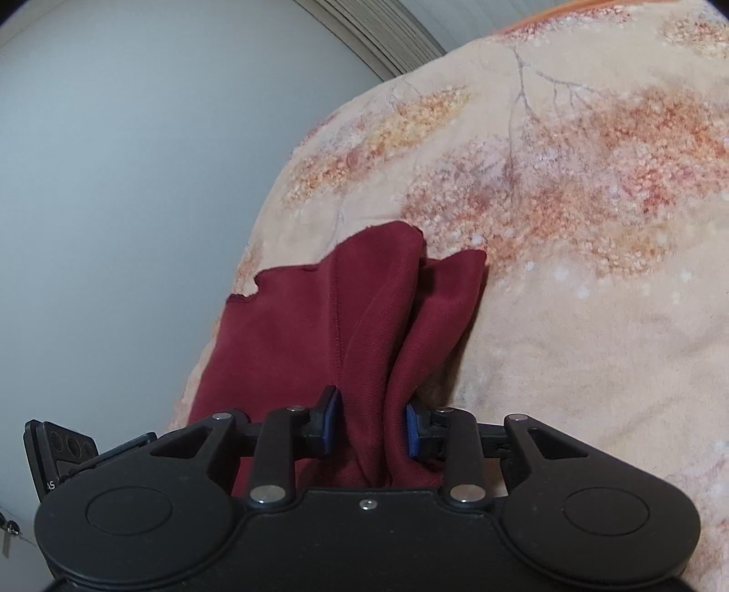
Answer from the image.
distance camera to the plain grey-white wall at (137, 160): 103 cm
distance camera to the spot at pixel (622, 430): 10 cm
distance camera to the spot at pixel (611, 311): 12 cm
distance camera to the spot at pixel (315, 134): 51 cm
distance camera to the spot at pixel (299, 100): 160 cm
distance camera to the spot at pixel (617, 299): 13 cm
